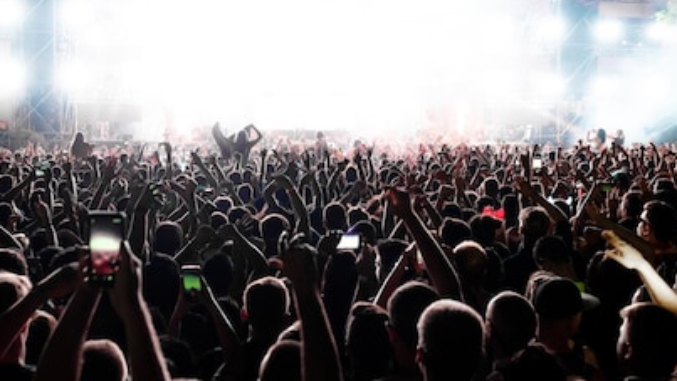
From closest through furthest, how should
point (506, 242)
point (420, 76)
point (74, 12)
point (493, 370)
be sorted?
point (493, 370)
point (506, 242)
point (74, 12)
point (420, 76)

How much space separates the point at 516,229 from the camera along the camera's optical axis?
809 centimetres

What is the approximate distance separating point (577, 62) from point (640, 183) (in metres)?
26.6

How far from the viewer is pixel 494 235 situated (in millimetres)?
6974

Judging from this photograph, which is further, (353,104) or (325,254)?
(353,104)

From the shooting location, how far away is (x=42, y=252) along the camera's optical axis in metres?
5.67

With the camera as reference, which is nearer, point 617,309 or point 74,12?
point 617,309

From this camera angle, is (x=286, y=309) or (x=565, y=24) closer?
(x=286, y=309)

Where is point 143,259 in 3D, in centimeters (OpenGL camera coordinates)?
(-113, -40, -491)

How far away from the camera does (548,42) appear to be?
34368 mm

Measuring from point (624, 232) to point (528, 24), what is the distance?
30.2m

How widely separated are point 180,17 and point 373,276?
1097 inches

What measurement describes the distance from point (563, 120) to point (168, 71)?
51.9 ft

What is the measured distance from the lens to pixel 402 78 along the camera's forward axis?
3589 cm

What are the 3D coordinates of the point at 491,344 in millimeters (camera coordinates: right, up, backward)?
(648, -659, -3724)

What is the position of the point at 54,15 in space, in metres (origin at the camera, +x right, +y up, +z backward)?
(-9.19, 5.67, -27.25)

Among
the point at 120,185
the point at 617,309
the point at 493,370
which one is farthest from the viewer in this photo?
the point at 120,185

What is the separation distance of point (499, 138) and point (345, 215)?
29.5 meters

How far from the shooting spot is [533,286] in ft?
14.5

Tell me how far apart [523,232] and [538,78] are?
98.5 ft

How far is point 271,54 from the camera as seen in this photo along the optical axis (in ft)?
113

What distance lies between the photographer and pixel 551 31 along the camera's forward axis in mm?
34157

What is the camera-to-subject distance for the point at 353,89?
3613 cm
